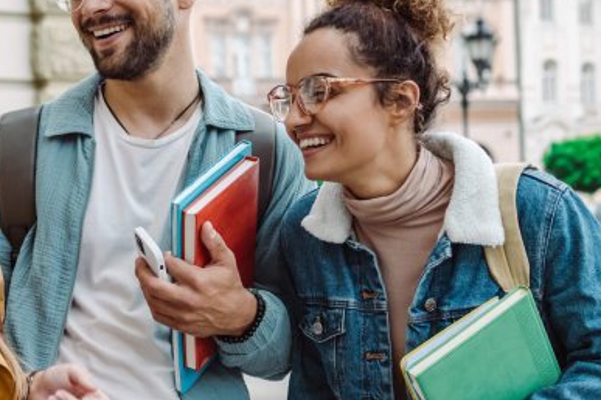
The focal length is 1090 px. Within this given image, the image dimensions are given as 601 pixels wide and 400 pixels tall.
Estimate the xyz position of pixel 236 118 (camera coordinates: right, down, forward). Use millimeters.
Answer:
(-147, -188, 2510)

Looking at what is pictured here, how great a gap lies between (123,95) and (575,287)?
1115mm

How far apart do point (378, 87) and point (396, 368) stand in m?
0.56

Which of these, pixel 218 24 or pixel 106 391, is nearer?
pixel 106 391

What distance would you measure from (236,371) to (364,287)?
0.42m

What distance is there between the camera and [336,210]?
2.25 meters

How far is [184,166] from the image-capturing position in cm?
247

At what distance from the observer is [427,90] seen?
2.30 meters

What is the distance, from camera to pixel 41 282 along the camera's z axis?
2371 mm

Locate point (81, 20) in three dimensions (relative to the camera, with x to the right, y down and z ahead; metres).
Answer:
(-0.48, -0.40, 2.39)

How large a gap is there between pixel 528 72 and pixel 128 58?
145 feet

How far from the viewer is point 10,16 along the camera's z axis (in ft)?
21.1

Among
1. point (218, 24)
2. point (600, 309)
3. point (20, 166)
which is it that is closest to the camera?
point (600, 309)

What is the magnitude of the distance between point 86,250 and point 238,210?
0.38 meters

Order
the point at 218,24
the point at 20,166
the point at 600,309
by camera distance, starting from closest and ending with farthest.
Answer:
the point at 600,309 → the point at 20,166 → the point at 218,24

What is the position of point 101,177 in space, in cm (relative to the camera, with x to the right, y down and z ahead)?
(-46, -5, 248)

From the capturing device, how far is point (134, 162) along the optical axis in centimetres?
249

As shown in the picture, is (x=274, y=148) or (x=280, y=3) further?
(x=280, y=3)

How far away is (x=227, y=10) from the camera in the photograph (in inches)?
1501

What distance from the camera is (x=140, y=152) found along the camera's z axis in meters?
2.49

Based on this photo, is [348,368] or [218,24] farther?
[218,24]

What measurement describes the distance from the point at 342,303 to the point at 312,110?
1.30ft

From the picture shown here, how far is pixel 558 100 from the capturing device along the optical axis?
152ft
